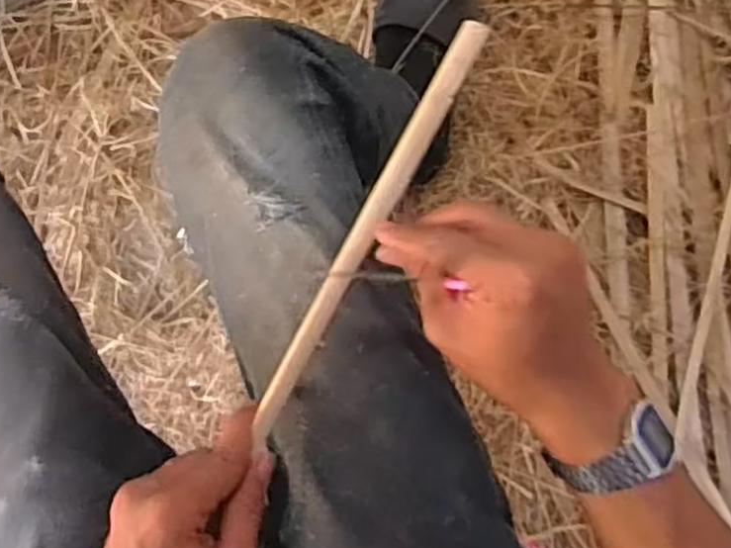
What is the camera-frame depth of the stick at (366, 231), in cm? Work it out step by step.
Edge pixels: (481, 22), (253, 440)
Physical size parallel to the image plane ~ 27.2 cm
Size in the image = sqrt((481 - 253)**2 + (440 - 22)**2) = 476 px
Focal length ~ 760 px
Depth = focal length * physical size / size in the image = 760 * 27.2 / 476 = 43.4 cm
